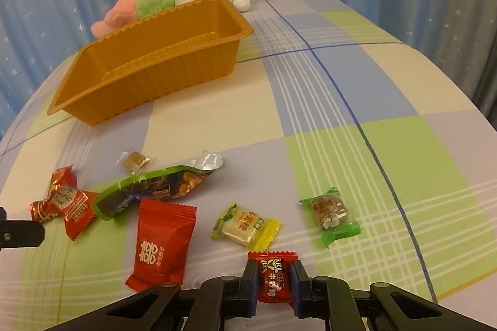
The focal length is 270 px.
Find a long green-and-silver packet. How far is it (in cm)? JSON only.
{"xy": [154, 187], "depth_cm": 19.8}
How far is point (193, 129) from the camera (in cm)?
26.7
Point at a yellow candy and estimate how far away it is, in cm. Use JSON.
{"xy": [245, 228], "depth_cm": 18.3}
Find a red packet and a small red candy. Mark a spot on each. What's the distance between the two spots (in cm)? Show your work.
Red packet: at (162, 245), depth ≈ 16.4 cm
Small red candy: at (272, 279), depth ≈ 13.6 cm
Offset in the image plane ≈ 7.2 cm
Depth offset = 16.4 - 13.6 = 2.8 cm
Straight-line distance = √(offset in the image plane² + depth offset²) = √(7.2² + 2.8²) = 7.7 cm
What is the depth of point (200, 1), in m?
0.354
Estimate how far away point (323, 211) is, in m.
0.181
